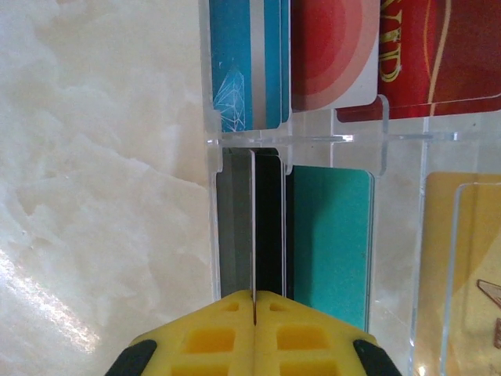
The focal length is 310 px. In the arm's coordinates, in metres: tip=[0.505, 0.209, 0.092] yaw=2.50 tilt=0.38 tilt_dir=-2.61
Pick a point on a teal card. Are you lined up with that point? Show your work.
Teal card: pixel (329, 236)
Going straight down, the gripper lands at: (235, 257)
Gap right in the picture ≈ 0.032 m
Gap up in the picture ≈ 0.016 m
Picture right, in the arm's axes = (cos(yaw), sin(yaw)) = (cos(2.50), sin(2.50)) = (-0.801, 0.598)
Picture up, in the arm's axes = (-sin(yaw), cos(yaw)) = (-0.598, -0.801)
Move = gap right × picture right + gap up × picture up = 0.032 × (-0.801, 0.598) + 0.016 × (-0.598, -0.801) = (-0.035, 0.006) m
Target = tip + move = (0.505, 0.209) + (-0.035, 0.006) = (0.470, 0.215) m
Length of the move = √((-0.035)² + 0.006²) = 0.036 m
Lined up (within 0.02 m)? 0.036 ≥ 0.02, so no
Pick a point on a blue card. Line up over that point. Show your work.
Blue card: pixel (242, 63)
Going straight down, the gripper lands at: (235, 257)
Gap right in the picture ≈ 0.003 m
Gap up in the picture ≈ 0.085 m
Picture right, in the arm's axes = (cos(yaw), sin(yaw)) = (cos(2.50), sin(2.50)) = (-0.801, 0.598)
Picture up, in the arm's axes = (-sin(yaw), cos(yaw)) = (-0.598, -0.801)
Move = gap right × picture right + gap up × picture up = 0.003 × (-0.801, 0.598) + 0.085 × (-0.598, -0.801) = (-0.053, -0.066) m
Target = tip + move = (0.505, 0.209) + (-0.053, -0.066) = (0.452, 0.143) m
Length of the move = √((-0.053)² + (-0.066)²) = 0.085 m
Lined up already (within 0.02 m)? 0.085 ≥ 0.02, so no
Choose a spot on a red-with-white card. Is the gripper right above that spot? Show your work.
Red-with-white card: pixel (337, 55)
Going straight down, the gripper lands at: (235, 257)
Gap right in the picture ≈ 0.032 m
Gap up in the picture ≈ 0.080 m
Picture right, in the arm's axes = (cos(yaw), sin(yaw)) = (cos(2.50), sin(2.50)) = (-0.801, 0.598)
Picture up, in the arm's axes = (-sin(yaw), cos(yaw)) = (-0.598, -0.801)
Move = gap right × picture right + gap up × picture up = 0.032 × (-0.801, 0.598) + 0.080 × (-0.598, -0.801) = (-0.073, -0.045) m
Target = tip + move = (0.505, 0.209) + (-0.073, -0.045) = (0.432, 0.164) m
Length of the move = √((-0.073)² + (-0.045)²) = 0.086 m
Lined up (within 0.02 m)? 0.086 ≥ 0.02, so no
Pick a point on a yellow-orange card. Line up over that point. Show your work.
Yellow-orange card: pixel (461, 258)
Going straight down, the gripper lands at: (235, 257)
Gap right in the picture ≈ 0.070 m
Gap up in the picture ≈ 0.011 m
Picture right, in the arm's axes = (cos(yaw), sin(yaw)) = (cos(2.50), sin(2.50)) = (-0.801, 0.598)
Picture up, in the arm's axes = (-sin(yaw), cos(yaw)) = (-0.598, -0.801)
Move = gap right × picture right + gap up × picture up = 0.070 × (-0.801, 0.598) + 0.011 × (-0.598, -0.801) = (-0.063, 0.033) m
Target = tip + move = (0.505, 0.209) + (-0.063, 0.033) = (0.442, 0.242) m
Length of the move = √((-0.063)² + 0.033²) = 0.071 m
Lined up already (within 0.02 m)? 0.071 ≥ 0.02, so no
